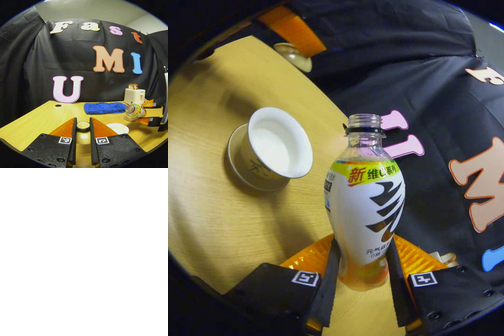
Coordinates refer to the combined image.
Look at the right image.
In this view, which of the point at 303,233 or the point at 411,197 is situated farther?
the point at 411,197

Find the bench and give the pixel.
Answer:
[207, 219]

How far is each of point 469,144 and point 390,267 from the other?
0.689 meters

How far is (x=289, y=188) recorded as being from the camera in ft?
0.733

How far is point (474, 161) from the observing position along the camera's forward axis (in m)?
0.431

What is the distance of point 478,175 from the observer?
1.335 ft

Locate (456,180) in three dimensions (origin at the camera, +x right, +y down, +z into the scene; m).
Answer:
(0.485, 0.056, 0.466)

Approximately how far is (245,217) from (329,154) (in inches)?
12.33

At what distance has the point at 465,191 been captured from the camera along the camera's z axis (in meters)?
0.429

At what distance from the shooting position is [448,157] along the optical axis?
1.659ft

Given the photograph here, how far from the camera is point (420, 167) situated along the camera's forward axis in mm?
571

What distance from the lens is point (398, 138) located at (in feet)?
2.143

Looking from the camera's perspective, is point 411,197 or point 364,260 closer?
point 364,260

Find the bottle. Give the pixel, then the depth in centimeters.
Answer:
(365, 201), 8.3 centimeters

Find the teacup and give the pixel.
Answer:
(271, 149)

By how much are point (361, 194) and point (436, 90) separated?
898mm

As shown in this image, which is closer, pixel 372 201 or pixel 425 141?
pixel 372 201

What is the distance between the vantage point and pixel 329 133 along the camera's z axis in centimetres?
50.3

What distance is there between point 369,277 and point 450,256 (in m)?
0.403

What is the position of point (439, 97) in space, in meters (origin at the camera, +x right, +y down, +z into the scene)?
(0.529, -0.444, 0.579)
